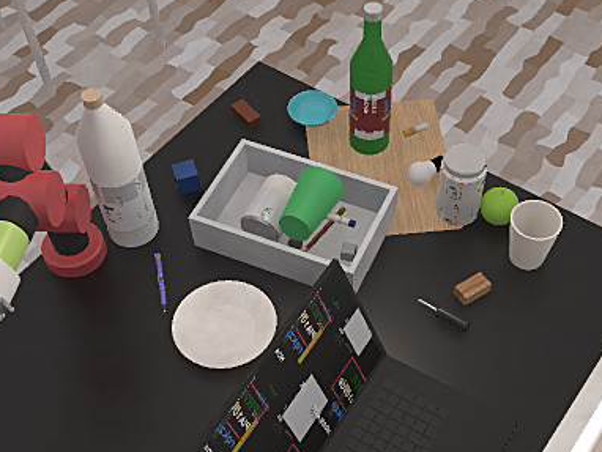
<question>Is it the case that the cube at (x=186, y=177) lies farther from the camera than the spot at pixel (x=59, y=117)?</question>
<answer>no</answer>
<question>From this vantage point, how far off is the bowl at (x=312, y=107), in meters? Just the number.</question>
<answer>1.73</answer>
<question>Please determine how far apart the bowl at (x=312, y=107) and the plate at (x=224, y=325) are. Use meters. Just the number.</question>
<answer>0.52</answer>
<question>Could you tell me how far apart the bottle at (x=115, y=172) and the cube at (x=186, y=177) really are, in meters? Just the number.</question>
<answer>0.21</answer>
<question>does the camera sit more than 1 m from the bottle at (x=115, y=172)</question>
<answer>yes</answer>
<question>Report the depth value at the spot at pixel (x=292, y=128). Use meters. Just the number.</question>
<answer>1.70</answer>
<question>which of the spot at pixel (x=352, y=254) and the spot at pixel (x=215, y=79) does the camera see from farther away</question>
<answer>spot at pixel (x=215, y=79)</answer>
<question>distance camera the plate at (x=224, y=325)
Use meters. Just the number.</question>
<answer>1.41</answer>
